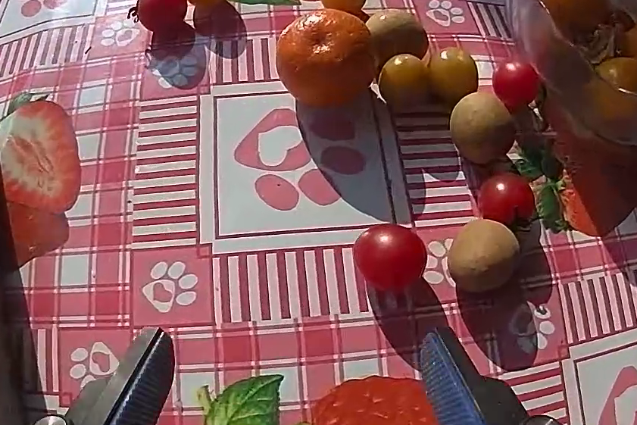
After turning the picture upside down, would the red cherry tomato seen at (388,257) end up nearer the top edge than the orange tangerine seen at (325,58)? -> yes
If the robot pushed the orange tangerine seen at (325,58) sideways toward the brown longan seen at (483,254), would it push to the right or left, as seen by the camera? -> right
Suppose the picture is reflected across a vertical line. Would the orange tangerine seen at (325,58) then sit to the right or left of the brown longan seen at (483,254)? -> right
